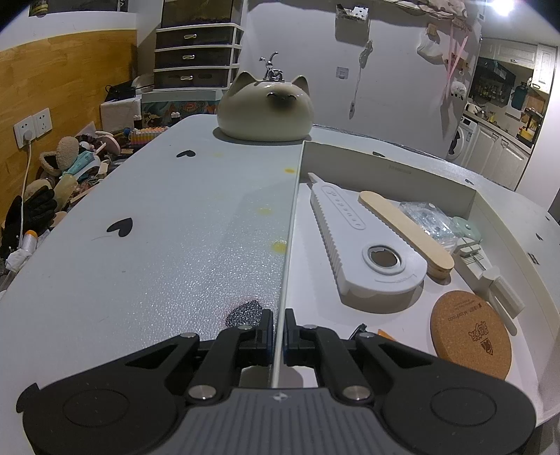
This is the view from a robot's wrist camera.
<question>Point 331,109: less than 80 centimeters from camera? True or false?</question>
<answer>False.</answer>
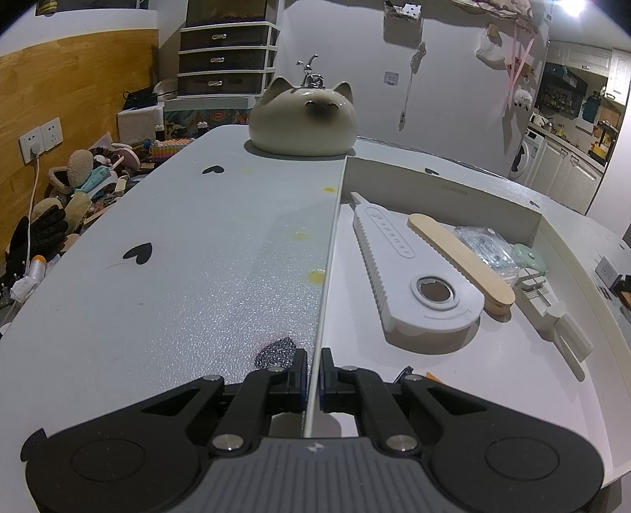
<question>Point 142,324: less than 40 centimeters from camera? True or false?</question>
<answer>True.</answer>
